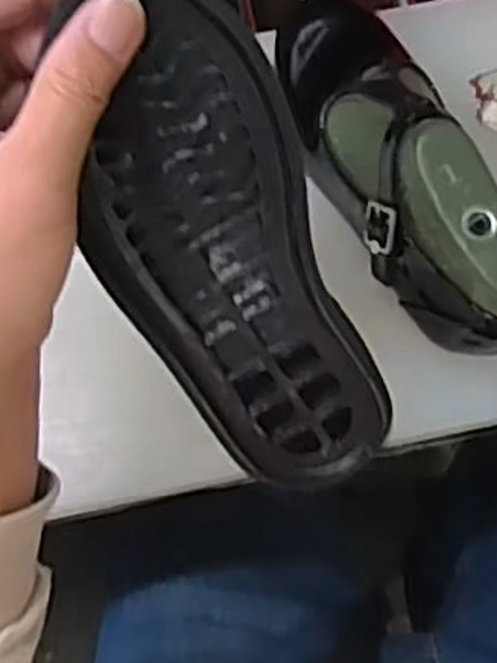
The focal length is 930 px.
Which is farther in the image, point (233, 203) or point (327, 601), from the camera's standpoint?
point (327, 601)

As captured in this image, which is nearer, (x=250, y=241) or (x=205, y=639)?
(x=250, y=241)

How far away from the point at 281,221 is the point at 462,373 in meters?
0.165

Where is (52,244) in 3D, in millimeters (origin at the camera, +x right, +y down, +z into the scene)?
(-64, -29, 310)

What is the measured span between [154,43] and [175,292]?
0.094 metres

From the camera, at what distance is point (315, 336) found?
1.228 feet

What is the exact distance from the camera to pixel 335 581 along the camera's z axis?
0.590m

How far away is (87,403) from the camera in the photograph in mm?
479

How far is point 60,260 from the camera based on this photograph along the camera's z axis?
314mm

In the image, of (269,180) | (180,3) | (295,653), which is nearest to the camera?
(180,3)

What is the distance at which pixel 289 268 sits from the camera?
1.170 ft

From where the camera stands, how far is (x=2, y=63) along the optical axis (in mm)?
330

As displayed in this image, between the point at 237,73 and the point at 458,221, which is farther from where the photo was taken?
the point at 458,221

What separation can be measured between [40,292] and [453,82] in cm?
28.4

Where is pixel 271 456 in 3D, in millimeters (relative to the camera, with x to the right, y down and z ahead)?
(10, 52, 394)

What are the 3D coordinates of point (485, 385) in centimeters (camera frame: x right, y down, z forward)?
(11.8, 2.7, 45.9)

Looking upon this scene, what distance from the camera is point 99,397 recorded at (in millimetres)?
481

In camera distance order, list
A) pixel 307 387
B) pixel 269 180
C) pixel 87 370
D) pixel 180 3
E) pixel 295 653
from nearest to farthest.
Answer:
1. pixel 180 3
2. pixel 269 180
3. pixel 307 387
4. pixel 87 370
5. pixel 295 653

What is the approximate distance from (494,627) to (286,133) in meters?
0.389

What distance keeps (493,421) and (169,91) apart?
23.4cm

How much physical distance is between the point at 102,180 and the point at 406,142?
0.144 m

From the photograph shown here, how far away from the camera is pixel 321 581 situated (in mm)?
592

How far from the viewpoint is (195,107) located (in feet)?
1.071
